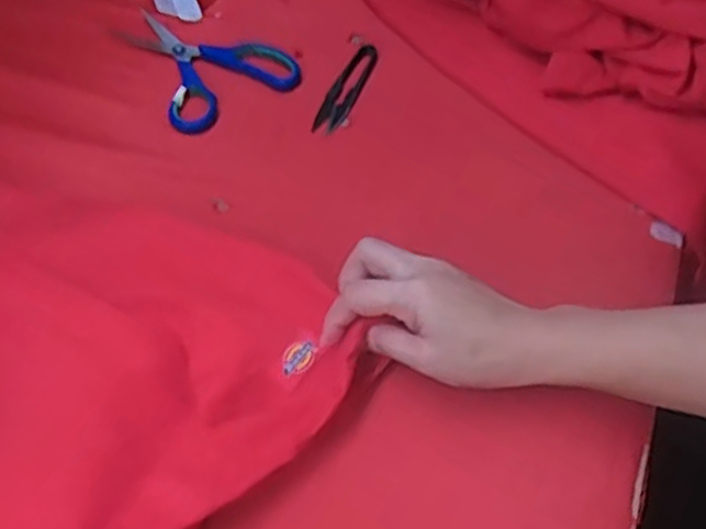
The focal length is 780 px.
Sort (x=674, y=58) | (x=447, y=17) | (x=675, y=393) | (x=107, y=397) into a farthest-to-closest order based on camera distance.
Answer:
(x=447, y=17), (x=674, y=58), (x=107, y=397), (x=675, y=393)

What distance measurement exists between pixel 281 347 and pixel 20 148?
27.7cm

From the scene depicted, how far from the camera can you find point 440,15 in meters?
0.662

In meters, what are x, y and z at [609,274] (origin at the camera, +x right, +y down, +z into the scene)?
(0.172, 0.007, 0.524)

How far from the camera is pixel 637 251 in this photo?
0.533 m

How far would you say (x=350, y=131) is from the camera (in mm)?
615

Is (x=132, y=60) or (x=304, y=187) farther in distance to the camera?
(x=132, y=60)

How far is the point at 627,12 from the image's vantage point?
553 mm

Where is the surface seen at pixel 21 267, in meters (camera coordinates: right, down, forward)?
(-0.214, 0.002, 0.509)

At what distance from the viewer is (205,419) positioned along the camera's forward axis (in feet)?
1.469

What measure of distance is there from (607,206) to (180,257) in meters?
0.298

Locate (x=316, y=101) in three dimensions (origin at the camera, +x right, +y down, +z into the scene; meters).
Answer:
(-0.029, -0.133, 0.638)

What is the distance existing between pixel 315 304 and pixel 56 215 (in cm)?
19.9

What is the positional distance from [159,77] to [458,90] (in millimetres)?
247

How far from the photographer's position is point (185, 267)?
516 millimetres

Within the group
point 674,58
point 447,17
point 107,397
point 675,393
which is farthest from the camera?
point 447,17

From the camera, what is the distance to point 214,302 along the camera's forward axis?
1.629 ft

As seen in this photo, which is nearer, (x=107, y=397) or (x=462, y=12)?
(x=107, y=397)

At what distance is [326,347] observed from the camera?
461 mm

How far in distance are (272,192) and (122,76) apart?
0.194m

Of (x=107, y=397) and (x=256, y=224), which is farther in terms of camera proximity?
(x=256, y=224)

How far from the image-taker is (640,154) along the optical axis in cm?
55.9

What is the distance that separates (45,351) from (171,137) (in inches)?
8.23
